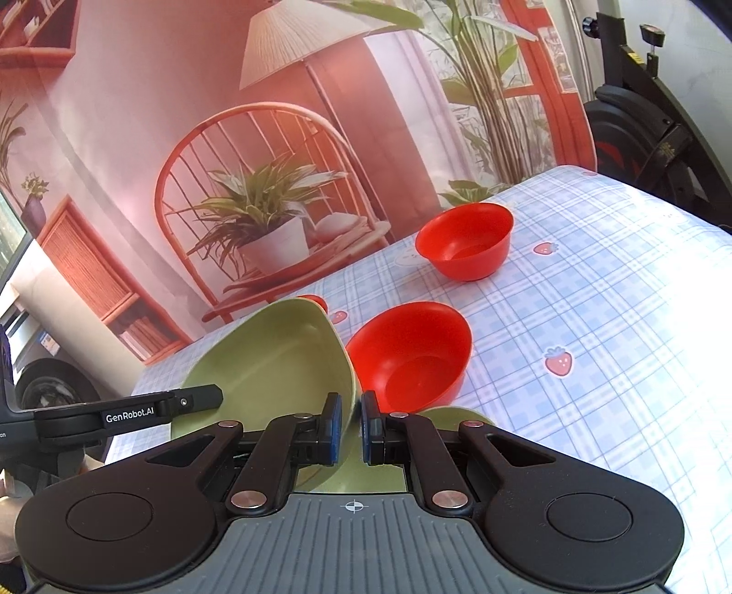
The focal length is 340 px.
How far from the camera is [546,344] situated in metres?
0.261

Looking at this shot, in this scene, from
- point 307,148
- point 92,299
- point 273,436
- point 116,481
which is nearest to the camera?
point 116,481

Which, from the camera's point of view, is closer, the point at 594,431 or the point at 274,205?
the point at 594,431

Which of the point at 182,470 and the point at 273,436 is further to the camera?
the point at 273,436

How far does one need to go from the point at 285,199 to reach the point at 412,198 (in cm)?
24.4

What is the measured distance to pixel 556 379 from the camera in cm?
23.3

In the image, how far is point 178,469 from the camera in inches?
2.44

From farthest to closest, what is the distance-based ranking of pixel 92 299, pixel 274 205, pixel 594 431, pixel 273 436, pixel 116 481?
1. pixel 92 299
2. pixel 274 205
3. pixel 594 431
4. pixel 273 436
5. pixel 116 481

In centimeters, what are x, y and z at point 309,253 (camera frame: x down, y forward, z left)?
(-13.1, 66.9, 8.1)

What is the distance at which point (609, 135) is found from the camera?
53.4cm

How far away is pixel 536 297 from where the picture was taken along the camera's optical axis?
300mm

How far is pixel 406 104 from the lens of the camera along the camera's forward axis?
0.511m

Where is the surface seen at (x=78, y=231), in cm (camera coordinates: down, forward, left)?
(-19.2, 55.9, 59.7)

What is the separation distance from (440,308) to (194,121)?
52.3cm

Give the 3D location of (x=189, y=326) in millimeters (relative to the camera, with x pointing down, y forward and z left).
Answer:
(18, 751, 379)

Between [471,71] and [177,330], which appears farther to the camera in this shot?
[177,330]

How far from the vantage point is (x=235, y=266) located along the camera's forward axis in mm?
676

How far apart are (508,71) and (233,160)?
0.536 meters

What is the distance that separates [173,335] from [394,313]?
25.65 inches

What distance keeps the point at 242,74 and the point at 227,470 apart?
1.961ft

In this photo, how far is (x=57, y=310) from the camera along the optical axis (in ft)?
3.348

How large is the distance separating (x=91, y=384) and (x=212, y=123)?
1.259 meters

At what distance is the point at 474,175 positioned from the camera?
605 millimetres
